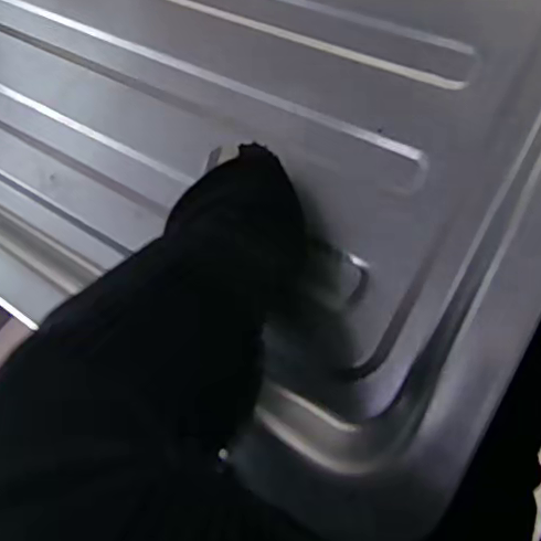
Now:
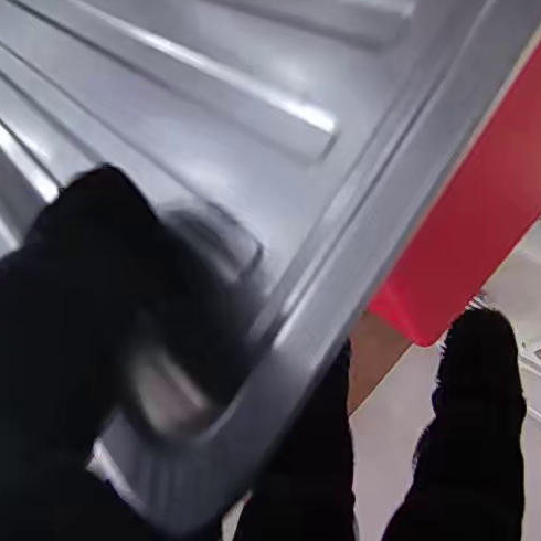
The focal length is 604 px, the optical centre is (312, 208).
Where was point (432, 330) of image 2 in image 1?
hidden
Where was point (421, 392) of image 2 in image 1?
hidden
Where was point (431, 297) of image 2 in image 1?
hidden
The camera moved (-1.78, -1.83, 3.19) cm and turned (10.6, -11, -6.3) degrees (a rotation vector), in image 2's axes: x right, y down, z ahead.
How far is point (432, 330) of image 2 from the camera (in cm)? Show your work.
In image 1: hidden, so can't triangulate
Estimated depth: about 39.0 cm
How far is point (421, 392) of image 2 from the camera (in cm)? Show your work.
In image 1: hidden, so can't triangulate
Estimated depth: about 56.0 cm
